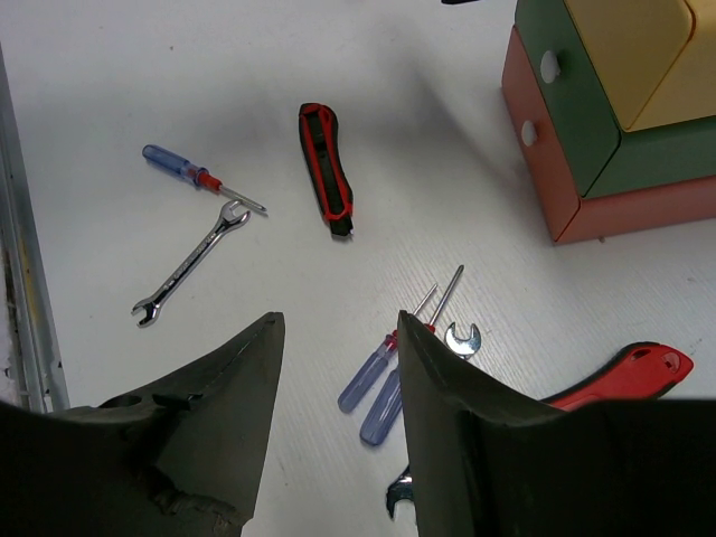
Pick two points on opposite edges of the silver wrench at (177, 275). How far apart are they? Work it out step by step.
Real size: about 12.3 cm
Edge pixels: (145, 311), (234, 214)
Apparent size = sqrt((234 - 145)^2 + (311 - 214)^2) = 132 px
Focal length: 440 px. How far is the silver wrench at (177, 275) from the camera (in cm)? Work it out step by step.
Depth = focal length * real size / apparent size = 440 * 12.3 / 132 = 41.0 cm
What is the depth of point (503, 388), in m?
0.09
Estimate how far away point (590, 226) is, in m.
0.35
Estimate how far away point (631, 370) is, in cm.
31.6
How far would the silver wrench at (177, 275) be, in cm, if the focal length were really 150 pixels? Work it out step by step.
Depth = focal length * real size / apparent size = 150 * 12.3 / 132 = 14.0 cm
